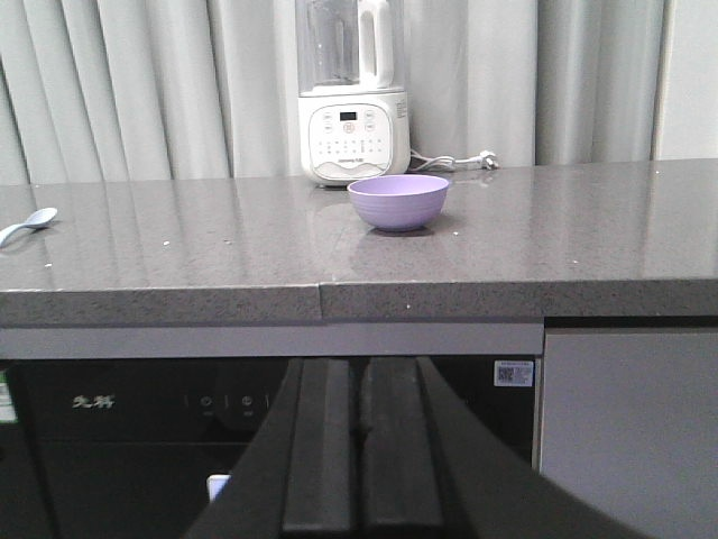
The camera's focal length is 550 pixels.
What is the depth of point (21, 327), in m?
0.624
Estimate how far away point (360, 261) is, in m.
0.627
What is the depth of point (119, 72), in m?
1.162
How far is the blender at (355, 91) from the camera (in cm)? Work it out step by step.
Actual span ~ 18.5 cm
Edges: (299, 95), (403, 88)
Span in the image = sqrt((403 - 299)**2 + (95 - 88)**2) = 104 px
Distance from the camera = focal length * actual span / span in the image = 550 * 18.5 / 104 = 97.8 cm
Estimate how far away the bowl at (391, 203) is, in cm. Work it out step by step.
Actual span ~ 11.8 cm
Edges: (351, 203), (443, 203)
Span in the image = 443 - 351 = 92 px
Distance from the camera = focal length * actual span / span in the image = 550 * 11.8 / 92 = 70.5 cm
